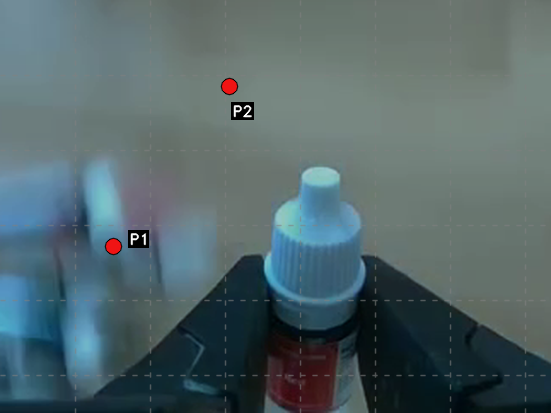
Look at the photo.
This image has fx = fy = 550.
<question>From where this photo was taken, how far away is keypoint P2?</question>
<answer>279 mm</answer>
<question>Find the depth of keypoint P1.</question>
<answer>288 mm</answer>
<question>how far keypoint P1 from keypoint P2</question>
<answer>102 mm</answer>
